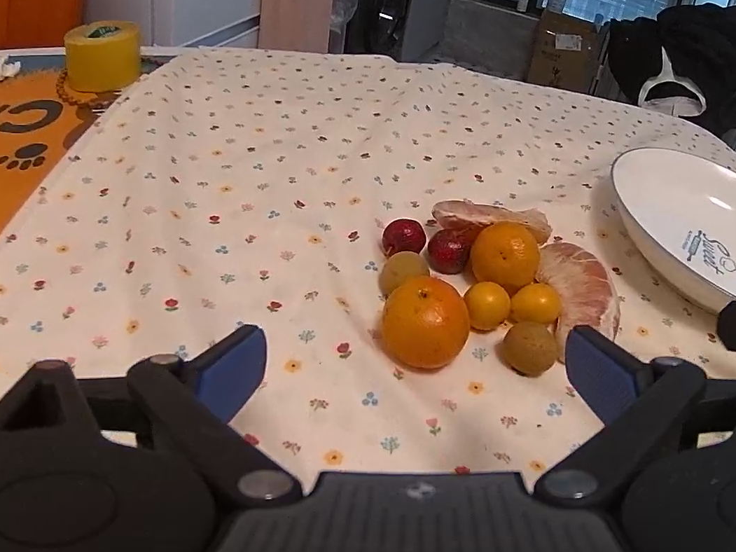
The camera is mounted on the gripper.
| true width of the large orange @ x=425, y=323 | 4.0 centimeters |
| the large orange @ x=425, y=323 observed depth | 22.9 centimeters |
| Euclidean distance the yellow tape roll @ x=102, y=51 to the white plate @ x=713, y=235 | 56.3 centimeters |
